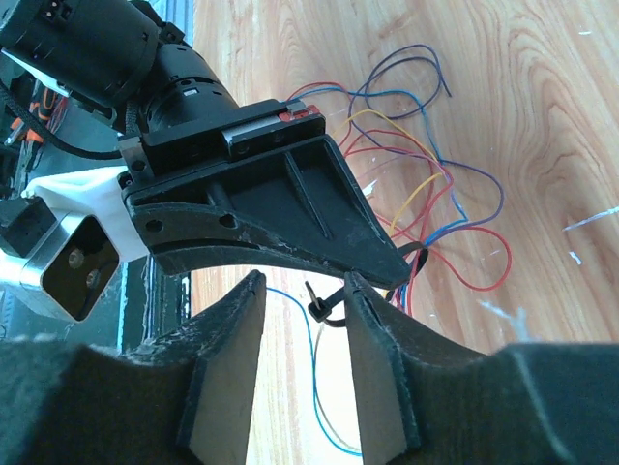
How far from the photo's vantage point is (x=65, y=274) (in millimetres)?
167

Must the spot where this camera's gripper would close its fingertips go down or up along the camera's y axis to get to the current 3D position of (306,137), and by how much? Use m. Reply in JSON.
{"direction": "up", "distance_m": 0.064}

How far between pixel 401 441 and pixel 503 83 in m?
0.30

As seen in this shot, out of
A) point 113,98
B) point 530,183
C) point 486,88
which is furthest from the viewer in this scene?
point 486,88

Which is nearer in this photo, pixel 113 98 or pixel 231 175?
pixel 231 175

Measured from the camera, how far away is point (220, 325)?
3.50 inches

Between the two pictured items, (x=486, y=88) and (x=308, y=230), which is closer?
(x=308, y=230)

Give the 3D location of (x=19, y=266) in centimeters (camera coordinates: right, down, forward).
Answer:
(-12.0, 1.5, 15.6)

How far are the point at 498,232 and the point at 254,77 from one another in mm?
339

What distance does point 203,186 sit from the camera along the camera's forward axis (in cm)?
16.4

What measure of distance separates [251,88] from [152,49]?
0.27 m

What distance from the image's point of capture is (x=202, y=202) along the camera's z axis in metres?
0.17

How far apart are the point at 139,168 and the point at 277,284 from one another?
0.22 m

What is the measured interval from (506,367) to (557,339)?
0.24 metres

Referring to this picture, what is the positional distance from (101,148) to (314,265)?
612 mm

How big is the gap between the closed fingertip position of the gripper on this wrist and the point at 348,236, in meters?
0.04

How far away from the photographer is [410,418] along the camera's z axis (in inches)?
2.44

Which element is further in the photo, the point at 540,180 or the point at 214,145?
the point at 540,180

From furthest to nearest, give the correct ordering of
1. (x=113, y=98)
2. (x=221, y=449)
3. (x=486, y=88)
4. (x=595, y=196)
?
(x=486, y=88), (x=595, y=196), (x=113, y=98), (x=221, y=449)

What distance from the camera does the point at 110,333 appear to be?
485 millimetres

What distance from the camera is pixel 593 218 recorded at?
0.778 feet

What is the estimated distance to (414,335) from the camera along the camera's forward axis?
0.281ft

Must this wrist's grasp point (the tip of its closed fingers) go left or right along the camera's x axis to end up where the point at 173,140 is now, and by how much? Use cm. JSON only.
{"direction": "left", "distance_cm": 5.0}

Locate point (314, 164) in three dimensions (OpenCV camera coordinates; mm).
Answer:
(4, -32, 186)

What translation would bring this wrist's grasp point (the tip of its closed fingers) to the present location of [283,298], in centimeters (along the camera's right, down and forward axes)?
(-1.5, 4.4, 20.1)

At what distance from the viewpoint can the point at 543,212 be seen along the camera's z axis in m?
0.25

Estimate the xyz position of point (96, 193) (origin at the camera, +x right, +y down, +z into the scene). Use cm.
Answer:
(-9.8, -1.7, 17.4)
